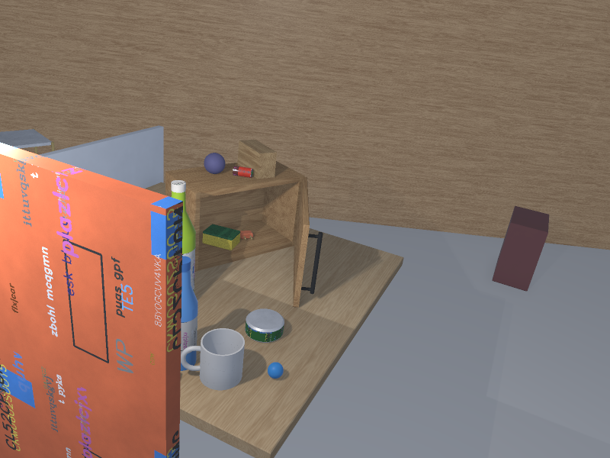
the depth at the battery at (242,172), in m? Around 1.34 meters.
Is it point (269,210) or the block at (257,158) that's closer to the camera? The block at (257,158).
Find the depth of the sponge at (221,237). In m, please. Around 1.39 meters.
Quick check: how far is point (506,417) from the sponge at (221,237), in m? Around 1.64 meters.
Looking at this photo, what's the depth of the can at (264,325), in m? Around 1.08 meters.
